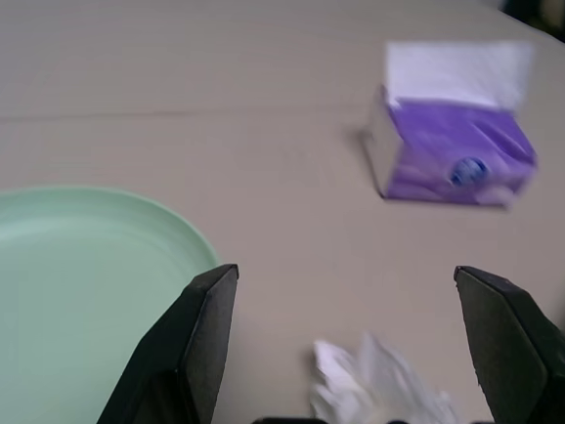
Prompt: How far does the glossy purple tissue box at column 434, row 150 extend at its longest in centimeters? No need to be exact.
Response: 14 centimetres.

Prompt: From this photo, how wide is the glossy purple tissue box at column 434, row 150 in centimeters? No need to be exact.
Response: 8 centimetres.

Prompt: Which would the camera see as farther away: the green plate at column 96, row 261 or the glossy purple tissue box at column 434, row 150?
Response: The glossy purple tissue box.

Prompt: how far the green plate at column 96, row 261 from the glossy purple tissue box at column 434, row 150
Report lengths in centimeters. No need to be exact.
Response: 24 centimetres.

